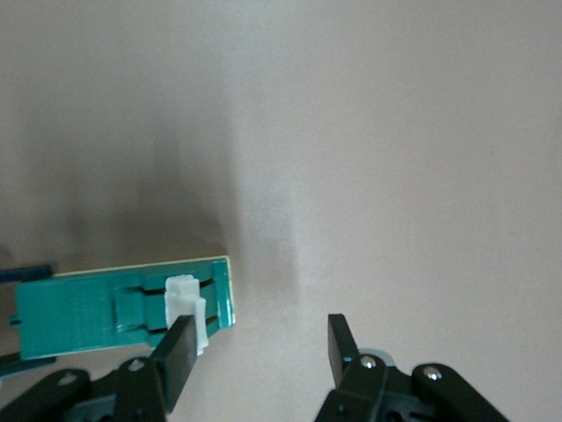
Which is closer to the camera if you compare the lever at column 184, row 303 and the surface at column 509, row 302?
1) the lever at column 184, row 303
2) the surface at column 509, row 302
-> 1
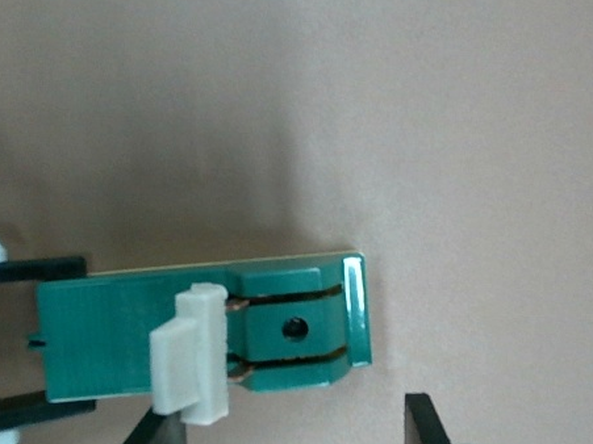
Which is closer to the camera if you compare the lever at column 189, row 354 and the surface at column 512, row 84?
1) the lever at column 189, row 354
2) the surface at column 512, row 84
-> 1
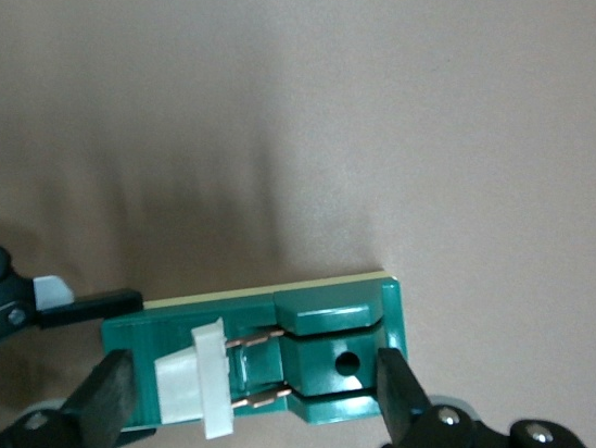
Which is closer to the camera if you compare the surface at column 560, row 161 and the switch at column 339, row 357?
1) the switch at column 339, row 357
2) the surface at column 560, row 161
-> 1
